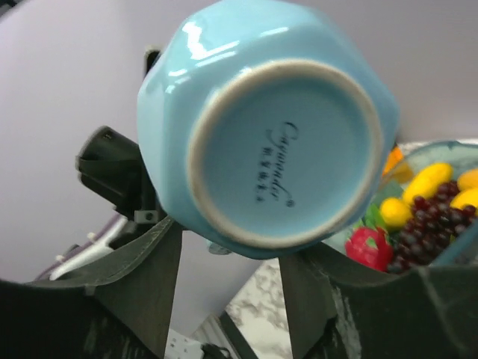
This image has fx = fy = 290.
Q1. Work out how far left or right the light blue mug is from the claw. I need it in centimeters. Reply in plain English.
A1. Lining my fingers up with the light blue mug takes a sideways move of 1.3 centimetres to the right.

